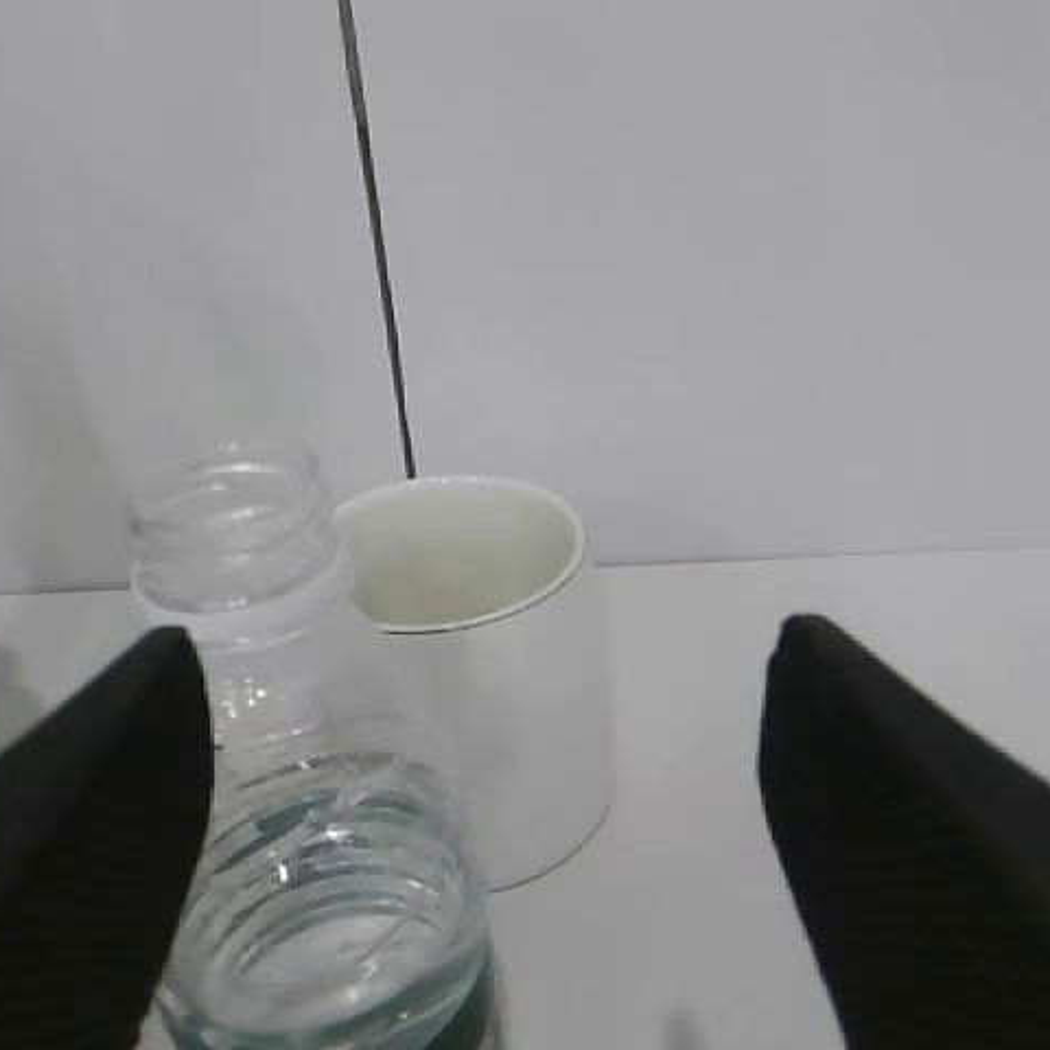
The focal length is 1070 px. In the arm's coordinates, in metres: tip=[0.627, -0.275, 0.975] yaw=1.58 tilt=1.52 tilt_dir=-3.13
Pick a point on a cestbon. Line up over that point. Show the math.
Cestbon: pixel (309, 878)
Spot straight below the gripper: below the image
Error right in the image ≈ -0.033 m
Error up in the image ≈ 0.023 m
Image right, in the arm's axes = (cos(yaw), sin(yaw)) = (cos(1.58), sin(1.58)) = (-0.009, 1.000)
Image up, in the arm's axes = (-sin(yaw), cos(yaw)) = (-1.000, -0.009)
Move = error right × image right + error up × image up = -0.033 × (-0.009, 1.000) + 0.023 × (-1.000, -0.009) = (-0.023, -0.033) m
New position = tip + move = (0.627, -0.275) + (-0.023, -0.033) = (0.604, -0.308) m
Distance to move = √((-0.023)² + (-0.033)²) = 0.040 m
Lined up before moving (within 0.02 m)? 0.040 ≥ 0.02, so no
